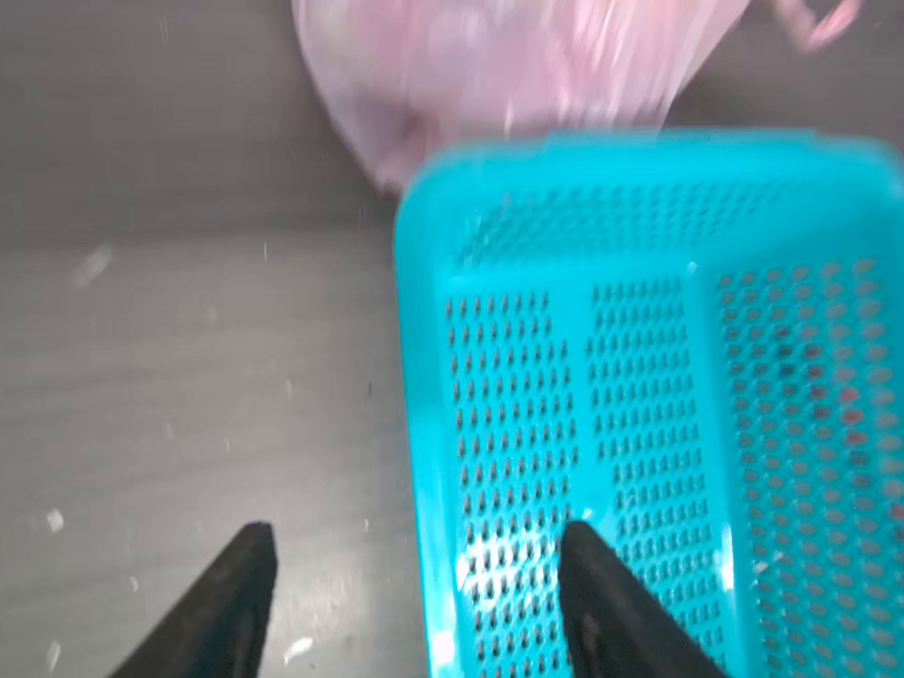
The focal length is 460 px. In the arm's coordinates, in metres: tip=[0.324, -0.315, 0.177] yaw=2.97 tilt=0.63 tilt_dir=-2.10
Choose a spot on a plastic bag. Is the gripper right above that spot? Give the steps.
Plastic bag: at (487, 18)
Spot straight below the gripper: (333, 429)
Gap right in the image ≈ 0.048 m
Gap up in the image ≈ 0.161 m
Image right, in the arm's axes = (cos(yaw), sin(yaw)) = (cos(2.97), sin(2.97)) = (-0.985, 0.171)
Image up, in the arm's axes = (-sin(yaw), cos(yaw)) = (-0.171, -0.985)
Move = gap right * image right + gap up * image up = 0.048 * (-0.985, 0.171) + 0.161 * (-0.171, -0.985) = (-0.075, -0.150) m
Goal = tip + move = (0.324, -0.315) + (-0.075, -0.150) = (0.249, -0.465) m
Distance to move = sqrt((-0.075)^2 + (-0.150)^2) = 0.168 m
Lined up (within 0.02 m)? 0.168 >= 0.02, so no
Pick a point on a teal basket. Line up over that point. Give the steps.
Teal basket: at (677, 364)
Spot straight below the gripper: (333, 429)
Gap right in the image ≈ 0.228 m
Gap up in the image ≈ 0.029 m
Image right, in the arm's axes = (cos(yaw), sin(yaw)) = (cos(2.97), sin(2.97)) = (-0.985, 0.171)
Image up, in the arm's axes = (-sin(yaw), cos(yaw)) = (-0.171, -0.985)
Move = gap right * image right + gap up * image up = 0.228 * (-0.985, 0.171) + 0.029 * (-0.171, -0.985) = (-0.230, 0.010) m
Goal = tip + move = (0.324, -0.315) + (-0.230, 0.010) = (0.094, -0.305) m
Distance to move = sqrt((-0.230)^2 + 0.010^2) = 0.230 m
Already lined up (within 0.02 m)? 0.230 >= 0.02, so no
